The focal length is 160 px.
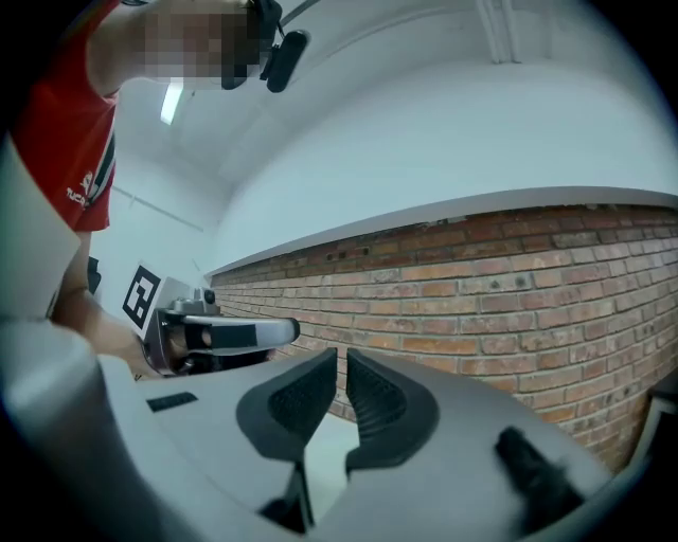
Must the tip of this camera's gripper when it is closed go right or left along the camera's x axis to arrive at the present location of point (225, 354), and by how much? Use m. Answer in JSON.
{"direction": "left", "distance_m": 0.097}

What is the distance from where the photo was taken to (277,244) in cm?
83.8

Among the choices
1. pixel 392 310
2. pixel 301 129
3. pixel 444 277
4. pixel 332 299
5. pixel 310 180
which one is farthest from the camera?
pixel 301 129

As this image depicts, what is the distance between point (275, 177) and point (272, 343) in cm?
154.7

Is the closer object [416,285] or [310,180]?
[416,285]

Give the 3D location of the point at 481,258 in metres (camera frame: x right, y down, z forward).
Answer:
(0.440, -0.038, 0.414)

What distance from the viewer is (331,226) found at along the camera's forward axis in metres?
0.63

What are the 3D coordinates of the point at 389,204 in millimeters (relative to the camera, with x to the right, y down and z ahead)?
(157, -221, 504)

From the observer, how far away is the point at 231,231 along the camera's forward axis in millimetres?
1576

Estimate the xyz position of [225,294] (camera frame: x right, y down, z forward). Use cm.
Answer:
(-127.6, 26.3, 150.7)

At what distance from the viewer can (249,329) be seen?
4.89 inches

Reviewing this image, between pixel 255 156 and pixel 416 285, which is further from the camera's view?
pixel 255 156

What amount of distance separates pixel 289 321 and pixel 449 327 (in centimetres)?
47.6

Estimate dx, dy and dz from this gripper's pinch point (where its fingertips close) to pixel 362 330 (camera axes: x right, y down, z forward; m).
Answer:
(0.082, 0.170, 0.464)

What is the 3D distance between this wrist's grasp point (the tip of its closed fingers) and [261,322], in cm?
7.0

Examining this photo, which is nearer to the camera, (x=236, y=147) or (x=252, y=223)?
(x=252, y=223)

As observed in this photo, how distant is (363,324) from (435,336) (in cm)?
25.2

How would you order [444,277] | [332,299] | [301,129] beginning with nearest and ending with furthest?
[444,277] → [332,299] → [301,129]

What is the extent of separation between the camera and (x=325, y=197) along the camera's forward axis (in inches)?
28.26

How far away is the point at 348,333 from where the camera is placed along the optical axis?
23.57 inches

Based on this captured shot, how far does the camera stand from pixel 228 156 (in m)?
1.91

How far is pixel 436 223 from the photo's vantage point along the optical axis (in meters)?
0.53

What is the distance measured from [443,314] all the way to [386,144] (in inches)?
29.40

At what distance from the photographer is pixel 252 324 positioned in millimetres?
126

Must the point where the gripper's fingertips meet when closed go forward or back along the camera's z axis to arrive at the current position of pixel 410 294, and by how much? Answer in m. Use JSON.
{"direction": "forward", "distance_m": 0.409}

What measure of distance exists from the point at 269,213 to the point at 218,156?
2.25 m

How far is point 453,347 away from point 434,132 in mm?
801
